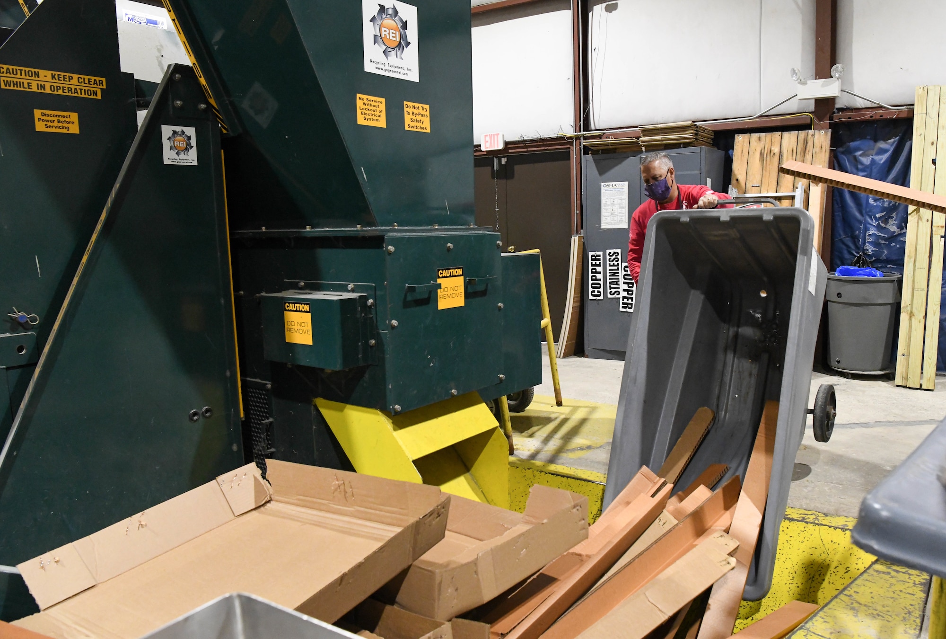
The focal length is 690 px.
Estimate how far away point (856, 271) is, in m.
5.199
